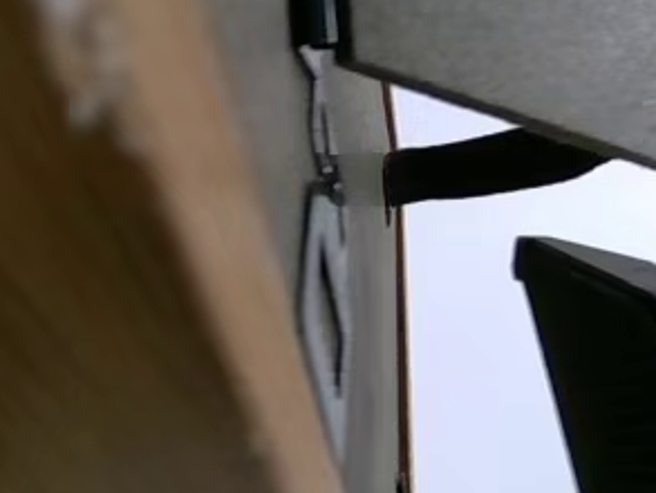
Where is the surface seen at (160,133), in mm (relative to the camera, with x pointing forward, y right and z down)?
(42, -8, -5)

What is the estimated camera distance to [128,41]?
39mm

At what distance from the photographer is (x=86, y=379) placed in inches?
2.07

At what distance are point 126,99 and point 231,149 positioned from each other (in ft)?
0.05

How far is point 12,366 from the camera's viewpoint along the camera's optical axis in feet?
0.17

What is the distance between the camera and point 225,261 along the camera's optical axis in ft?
0.17

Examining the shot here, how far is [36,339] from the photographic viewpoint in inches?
1.97

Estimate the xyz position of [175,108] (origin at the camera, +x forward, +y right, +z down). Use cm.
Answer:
(4.5, -0.8, -0.7)

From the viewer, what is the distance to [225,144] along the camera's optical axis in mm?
54

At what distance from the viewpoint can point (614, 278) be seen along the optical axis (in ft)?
0.28

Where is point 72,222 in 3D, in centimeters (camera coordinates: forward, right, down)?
(4.5, -1.3, -0.1)

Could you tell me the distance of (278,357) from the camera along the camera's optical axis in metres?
0.06

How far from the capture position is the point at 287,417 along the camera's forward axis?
0.191 feet
